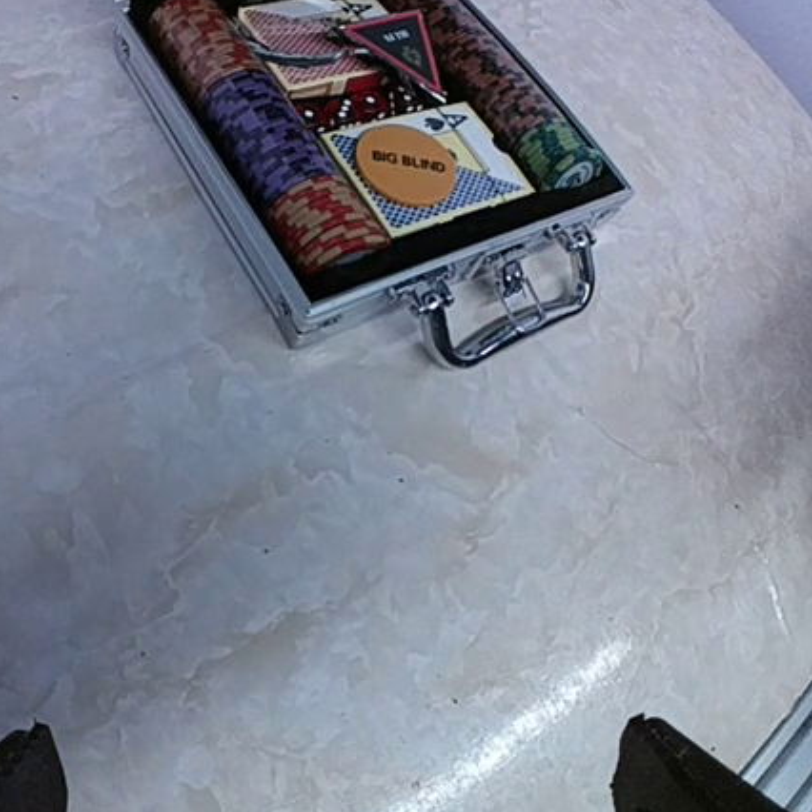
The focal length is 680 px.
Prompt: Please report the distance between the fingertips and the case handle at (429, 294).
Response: Roughly 21.1 cm.

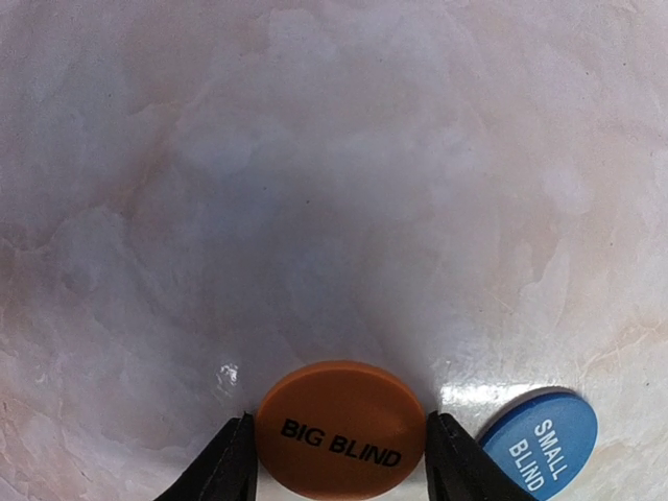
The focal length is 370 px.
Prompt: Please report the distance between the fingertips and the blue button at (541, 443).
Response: Roughly 6.5 cm.

